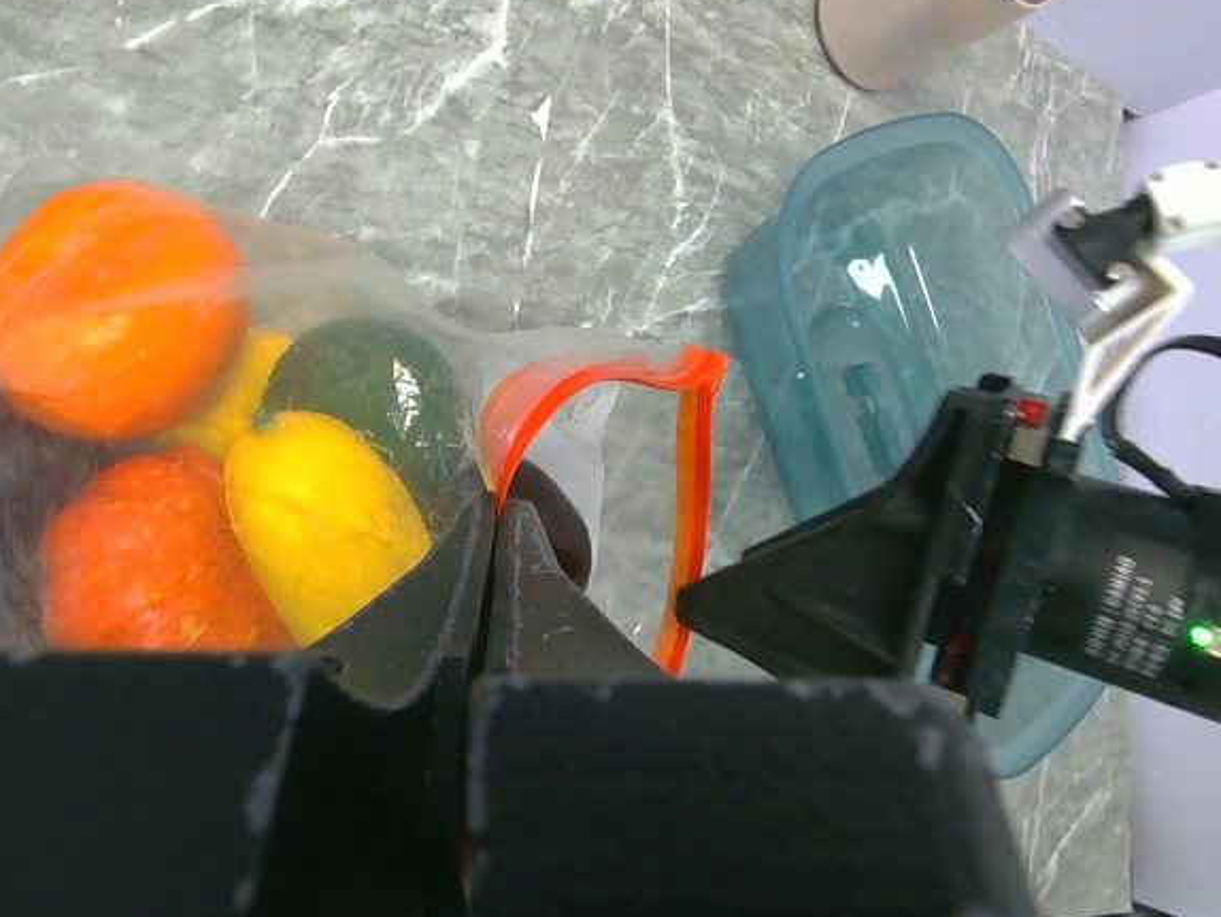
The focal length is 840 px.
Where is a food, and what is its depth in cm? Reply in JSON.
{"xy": [179, 413], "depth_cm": 25.2}
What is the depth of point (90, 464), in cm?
24.5
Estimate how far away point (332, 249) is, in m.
0.365
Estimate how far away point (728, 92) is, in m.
0.509
